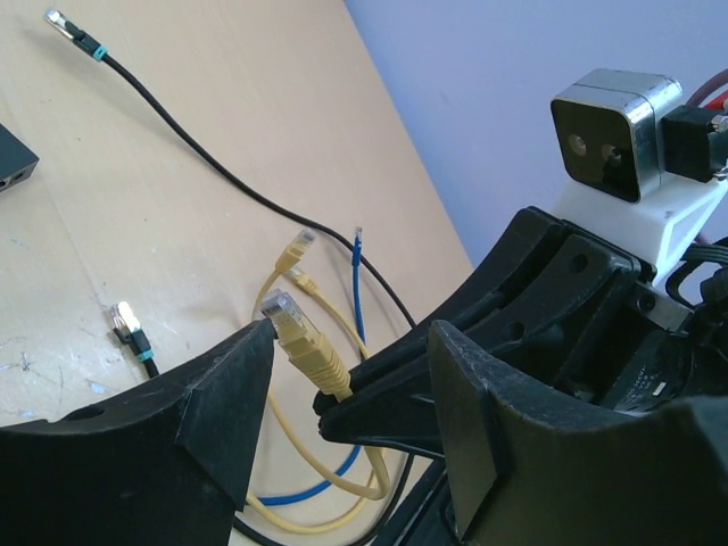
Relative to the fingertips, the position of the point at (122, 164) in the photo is higher.
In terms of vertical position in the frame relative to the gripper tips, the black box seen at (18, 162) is further up.
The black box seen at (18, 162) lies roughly 26 cm from the fingertips.
